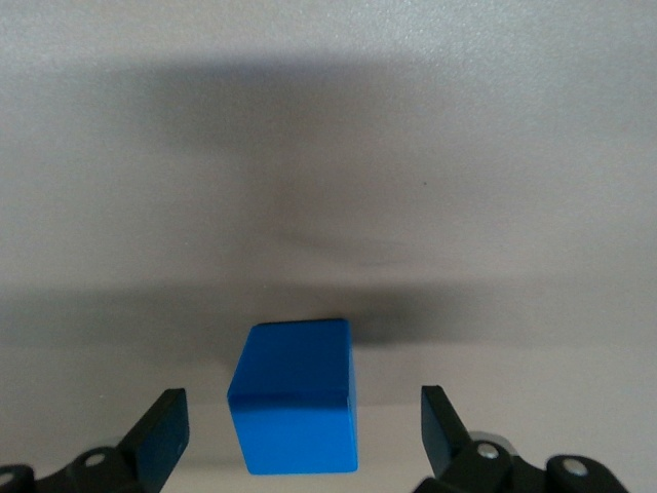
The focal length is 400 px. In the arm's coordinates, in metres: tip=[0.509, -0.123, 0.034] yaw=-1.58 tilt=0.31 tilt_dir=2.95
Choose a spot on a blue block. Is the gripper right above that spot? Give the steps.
Blue block: pixel (293, 385)
Spot straight below the gripper: (304, 392)
Offset right in the picture ≈ -0.004 m
Offset up in the picture ≈ 0.006 m
Picture right, in the arm's axes = (cos(yaw), sin(yaw)) = (cos(-1.58), sin(-1.58)) = (-0.009, -1.000)
Picture up, in the arm's axes = (-sin(yaw), cos(yaw)) = (1.000, -0.009)
Move = offset right * picture right + offset up * picture up = -0.004 * (-0.009, -1.000) + 0.006 * (1.000, -0.009) = (0.006, 0.004) m
New position = tip + move = (0.509, -0.123) + (0.006, 0.004) = (0.515, -0.119) m
Length of the move = sqrt(0.006^2 + 0.004^2) = 0.007 m
Lined up (within 0.02 m)? 0.007 < 0.02, so yes
